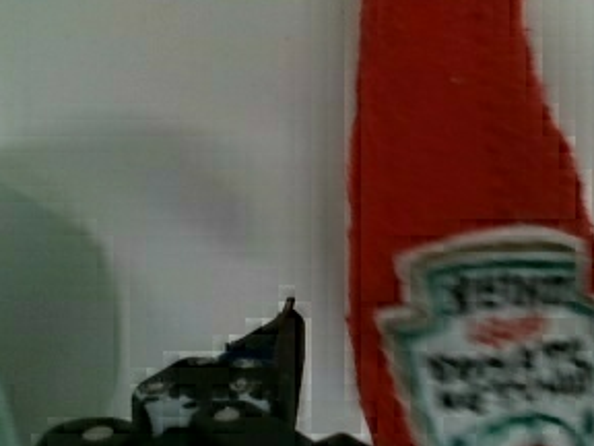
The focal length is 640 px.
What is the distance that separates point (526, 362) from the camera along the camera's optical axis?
151 mm

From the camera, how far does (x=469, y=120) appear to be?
0.16 m

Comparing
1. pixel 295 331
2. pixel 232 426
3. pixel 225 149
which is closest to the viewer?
pixel 232 426

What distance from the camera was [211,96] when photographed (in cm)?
19.5

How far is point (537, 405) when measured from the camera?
151 mm

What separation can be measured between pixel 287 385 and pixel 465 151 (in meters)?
0.07

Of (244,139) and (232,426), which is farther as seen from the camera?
(244,139)

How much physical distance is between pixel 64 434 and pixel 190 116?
11.6 cm

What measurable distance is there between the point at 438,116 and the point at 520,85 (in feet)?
0.07

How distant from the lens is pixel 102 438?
0.315ft

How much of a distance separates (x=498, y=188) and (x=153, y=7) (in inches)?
4.55

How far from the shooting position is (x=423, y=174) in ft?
0.52

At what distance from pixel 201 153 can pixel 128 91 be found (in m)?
0.03

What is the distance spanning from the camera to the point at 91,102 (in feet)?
0.65

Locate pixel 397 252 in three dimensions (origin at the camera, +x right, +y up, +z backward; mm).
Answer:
(25, -7, -157)

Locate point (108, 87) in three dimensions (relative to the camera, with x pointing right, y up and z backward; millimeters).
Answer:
(-57, 41, -197)

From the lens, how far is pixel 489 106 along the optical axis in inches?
6.17

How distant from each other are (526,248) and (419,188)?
30mm

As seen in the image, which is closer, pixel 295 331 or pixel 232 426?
pixel 232 426

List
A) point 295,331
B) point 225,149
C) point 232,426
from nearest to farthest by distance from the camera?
point 232,426 < point 295,331 < point 225,149

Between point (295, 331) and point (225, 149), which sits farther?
point (225, 149)

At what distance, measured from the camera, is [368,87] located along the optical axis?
0.536ft

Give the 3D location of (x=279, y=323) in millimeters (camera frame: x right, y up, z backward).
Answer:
(-4, -23, -145)
